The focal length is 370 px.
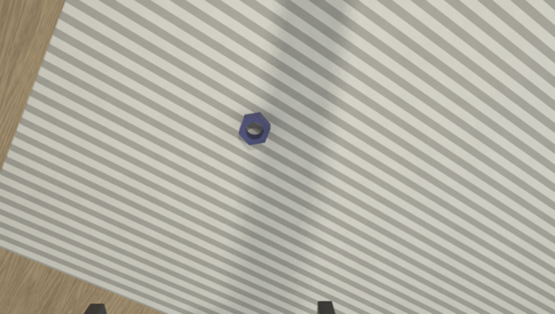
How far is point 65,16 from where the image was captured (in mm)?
376

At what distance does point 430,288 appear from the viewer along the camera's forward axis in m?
0.544

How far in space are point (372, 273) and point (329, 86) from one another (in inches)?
11.05

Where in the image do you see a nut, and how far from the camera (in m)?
(254, 137), 0.425 m

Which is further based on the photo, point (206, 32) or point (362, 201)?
point (362, 201)

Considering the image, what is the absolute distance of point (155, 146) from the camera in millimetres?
437

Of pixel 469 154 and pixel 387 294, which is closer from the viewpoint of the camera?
pixel 469 154

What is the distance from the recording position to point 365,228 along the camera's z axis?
1.628 ft

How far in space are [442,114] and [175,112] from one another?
12.24 inches

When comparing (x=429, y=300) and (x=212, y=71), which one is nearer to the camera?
(x=212, y=71)

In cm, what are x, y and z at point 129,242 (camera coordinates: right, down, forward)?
(-19.7, 11.3, 49.0)

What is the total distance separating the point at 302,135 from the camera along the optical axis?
0.438m

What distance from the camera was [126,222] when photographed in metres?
0.478

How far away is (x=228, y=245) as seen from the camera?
1.637 feet

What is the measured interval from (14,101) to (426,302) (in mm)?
1463

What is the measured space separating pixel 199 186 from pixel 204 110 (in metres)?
0.098

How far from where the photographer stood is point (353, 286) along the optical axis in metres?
0.537

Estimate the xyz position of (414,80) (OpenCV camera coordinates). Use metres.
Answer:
(0.155, -0.086, 0.417)
